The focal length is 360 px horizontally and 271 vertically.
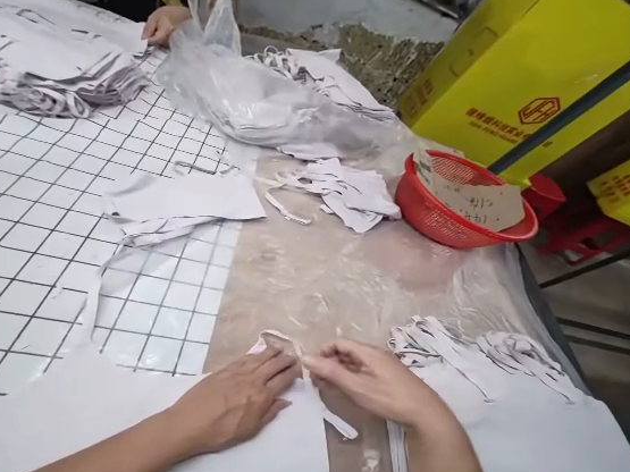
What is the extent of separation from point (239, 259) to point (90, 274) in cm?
18.4

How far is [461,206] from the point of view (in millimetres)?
829

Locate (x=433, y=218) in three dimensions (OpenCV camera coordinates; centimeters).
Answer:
(22.7, -3.9, 74.4)

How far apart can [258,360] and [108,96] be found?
600mm

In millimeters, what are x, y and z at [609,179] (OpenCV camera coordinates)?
(1656, -396, 2304)

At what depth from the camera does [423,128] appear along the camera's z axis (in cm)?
168.5

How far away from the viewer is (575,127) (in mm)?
1774

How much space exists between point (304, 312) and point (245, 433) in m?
0.20

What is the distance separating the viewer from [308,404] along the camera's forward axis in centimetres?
36.1

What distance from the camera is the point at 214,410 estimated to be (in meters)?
0.29

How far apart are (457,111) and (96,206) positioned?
1527 mm

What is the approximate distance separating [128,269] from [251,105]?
0.45 meters

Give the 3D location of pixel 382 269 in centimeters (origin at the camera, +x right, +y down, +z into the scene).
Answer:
(10.6, 7.5, 58.9)

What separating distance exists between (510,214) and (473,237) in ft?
0.39

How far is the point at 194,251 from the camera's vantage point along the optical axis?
47.3 cm

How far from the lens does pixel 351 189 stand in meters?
0.69

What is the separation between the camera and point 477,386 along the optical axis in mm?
391

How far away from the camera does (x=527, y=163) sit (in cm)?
184.3
